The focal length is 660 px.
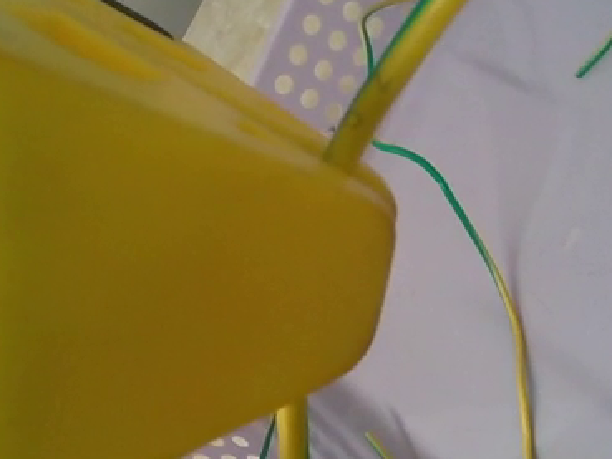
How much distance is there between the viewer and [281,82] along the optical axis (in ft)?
0.970

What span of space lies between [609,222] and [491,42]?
0.108 meters

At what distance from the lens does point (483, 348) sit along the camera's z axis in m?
0.264

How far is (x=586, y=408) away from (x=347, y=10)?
19.5cm

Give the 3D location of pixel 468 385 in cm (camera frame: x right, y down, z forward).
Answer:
(6.6, 6.4, 26.5)

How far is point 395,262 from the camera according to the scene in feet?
1.014

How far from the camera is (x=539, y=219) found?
262 mm

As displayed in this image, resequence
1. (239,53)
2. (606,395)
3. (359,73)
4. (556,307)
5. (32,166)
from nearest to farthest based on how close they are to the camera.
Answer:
(32,166)
(606,395)
(556,307)
(359,73)
(239,53)

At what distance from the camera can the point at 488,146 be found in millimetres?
289

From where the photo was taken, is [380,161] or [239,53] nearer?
[380,161]

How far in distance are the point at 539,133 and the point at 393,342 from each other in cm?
11.0

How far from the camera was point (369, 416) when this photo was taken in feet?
0.969

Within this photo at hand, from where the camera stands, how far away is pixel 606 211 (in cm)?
24.4

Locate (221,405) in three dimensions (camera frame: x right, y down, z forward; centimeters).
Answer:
(-0.7, 1.4, 5.0)

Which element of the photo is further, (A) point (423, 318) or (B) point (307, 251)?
(A) point (423, 318)

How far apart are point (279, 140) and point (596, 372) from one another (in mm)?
212

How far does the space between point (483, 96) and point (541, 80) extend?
0.089 ft

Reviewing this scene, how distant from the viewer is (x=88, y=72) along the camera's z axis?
0.134 feet

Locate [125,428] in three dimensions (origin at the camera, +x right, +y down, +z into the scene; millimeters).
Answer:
(-13, 14, 44)

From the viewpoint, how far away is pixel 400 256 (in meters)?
0.308

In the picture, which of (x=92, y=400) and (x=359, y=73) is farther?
(x=359, y=73)

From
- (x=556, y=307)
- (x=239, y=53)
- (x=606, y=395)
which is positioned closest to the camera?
(x=606, y=395)

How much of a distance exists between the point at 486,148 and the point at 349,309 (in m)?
0.248
